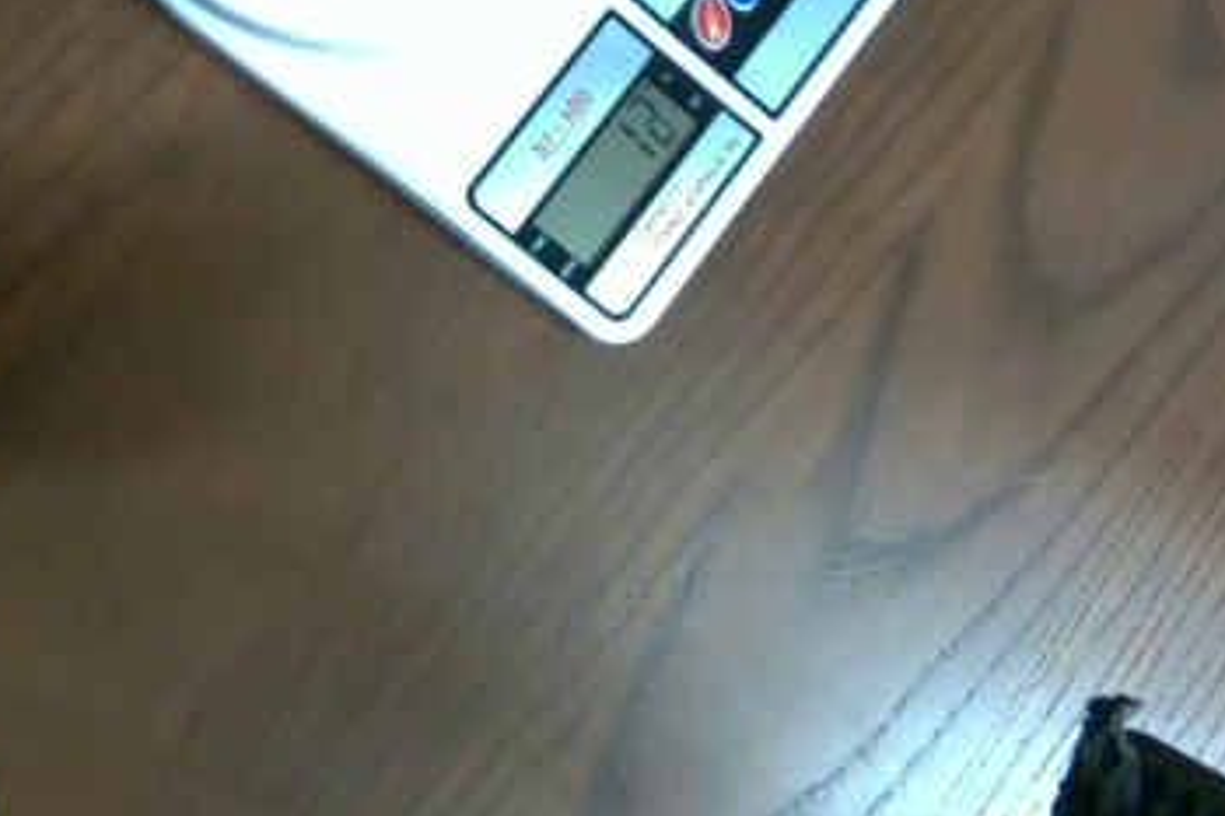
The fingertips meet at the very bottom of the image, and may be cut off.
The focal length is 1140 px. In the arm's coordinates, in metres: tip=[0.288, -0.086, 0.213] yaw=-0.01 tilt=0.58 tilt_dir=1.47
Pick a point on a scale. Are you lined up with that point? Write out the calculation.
Scale: at (572, 54)
Where the gripper would land: (476, 611)
Error right in the image ≈ 0.023 m
Error up in the image ≈ 0.150 m
Image right, in the arm's axes = (cos(yaw), sin(yaw)) = (cos(-0.01), sin(-0.01)) = (1.000, -0.010)
Image up, in the arm's axes = (-sin(yaw), cos(yaw)) = (0.010, 1.000)
Move = error right × image right + error up × image up = 0.023 × (1.000, -0.010) + 0.150 × (0.010, 1.000) = (0.025, 0.150) m
Target = tip + move = (0.288, -0.086) + (0.025, 0.150) = (0.313, 0.064) m
Distance to move = √(0.025² + 0.150²) = 0.152 m
Lined up (within 0.02 m)? 0.152 ≥ 0.02, so no
